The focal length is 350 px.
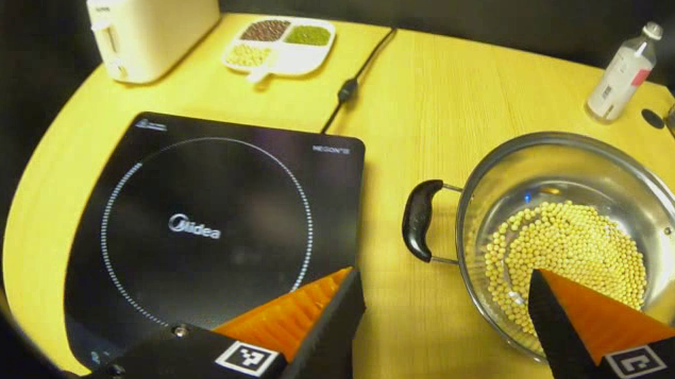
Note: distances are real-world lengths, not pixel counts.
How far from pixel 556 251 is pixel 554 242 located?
0.035ft

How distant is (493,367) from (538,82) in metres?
0.460

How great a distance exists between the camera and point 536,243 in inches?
11.45

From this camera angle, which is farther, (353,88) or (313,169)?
(353,88)

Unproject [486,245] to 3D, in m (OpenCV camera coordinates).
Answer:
(0.134, 0.064, 0.291)

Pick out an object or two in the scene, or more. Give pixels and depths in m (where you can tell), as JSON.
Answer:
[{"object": "small plastic bottle", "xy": [625, 72], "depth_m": 0.291}, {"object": "black induction cooktop", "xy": [216, 228], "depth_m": 0.274}, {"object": "yellow tabletop", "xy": [427, 95], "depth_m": 0.427}, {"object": "steel pot", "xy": [578, 238], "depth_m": 0.286}, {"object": "white divided dish", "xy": [280, 44], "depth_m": 0.483}, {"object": "cream toaster", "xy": [151, 15]}]

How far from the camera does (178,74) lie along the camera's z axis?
474mm

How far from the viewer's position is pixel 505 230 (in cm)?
30.0

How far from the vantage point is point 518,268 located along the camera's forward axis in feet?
0.920

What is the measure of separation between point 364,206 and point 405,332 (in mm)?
142

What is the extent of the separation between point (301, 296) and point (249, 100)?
364 mm

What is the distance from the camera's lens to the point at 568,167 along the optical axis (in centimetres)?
29.3

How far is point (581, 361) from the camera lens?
0.068m

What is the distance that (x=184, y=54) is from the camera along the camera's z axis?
1.589ft

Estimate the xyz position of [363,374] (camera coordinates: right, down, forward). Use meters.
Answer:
(0.006, 0.175, 0.246)

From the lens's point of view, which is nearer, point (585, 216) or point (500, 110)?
point (585, 216)

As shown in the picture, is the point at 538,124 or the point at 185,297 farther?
the point at 538,124

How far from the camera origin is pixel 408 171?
35.8 centimetres
